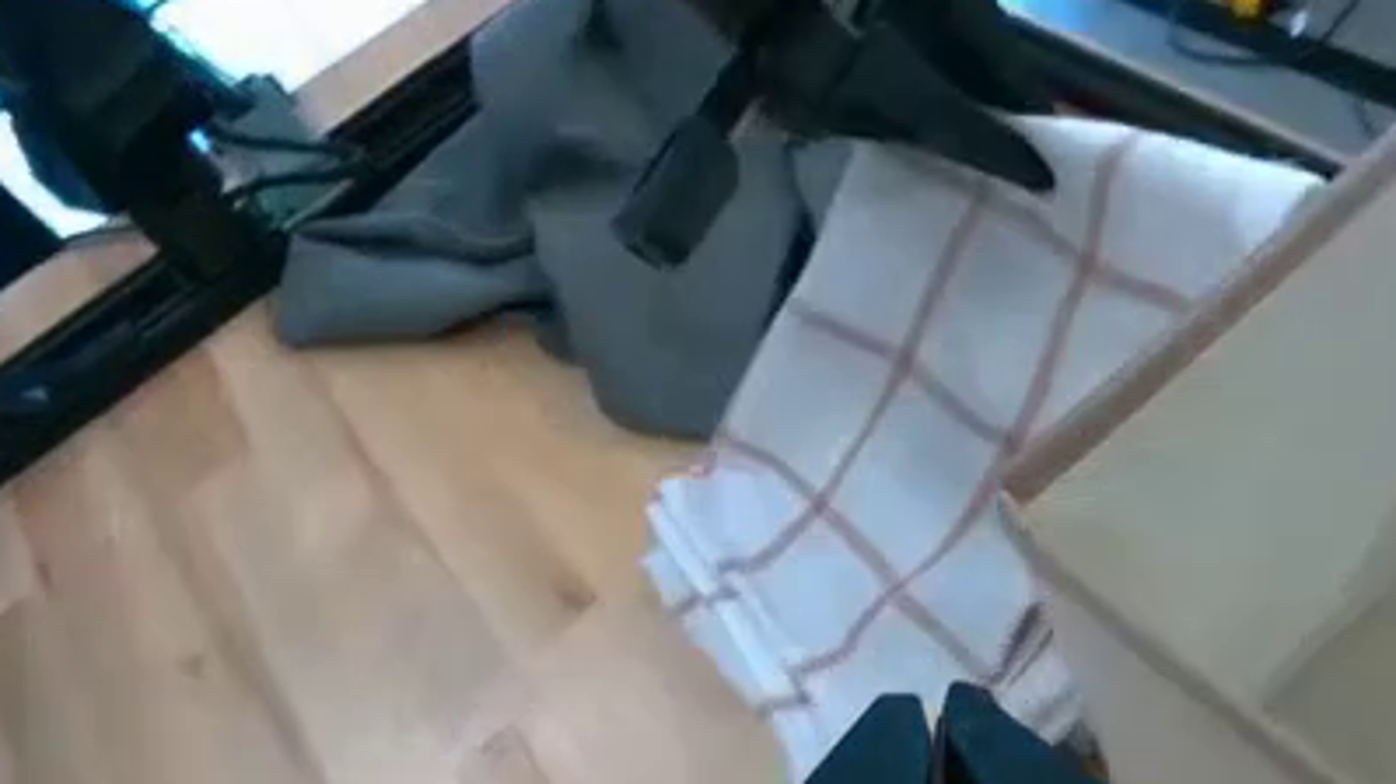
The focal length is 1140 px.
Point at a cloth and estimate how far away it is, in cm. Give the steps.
Location: (841, 579)
Edges: (790, 776), (1082, 124)
Apparent span = √((1082 − 790)² + (776 − 124)²) = 714 px
True span ≈ 23.6 cm
Distance = focal length × true span ÷ apparent span = 1140 × 23.6 ÷ 714 = 37.7 cm
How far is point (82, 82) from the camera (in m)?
0.54
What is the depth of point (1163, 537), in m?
0.24
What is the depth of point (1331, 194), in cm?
20.2
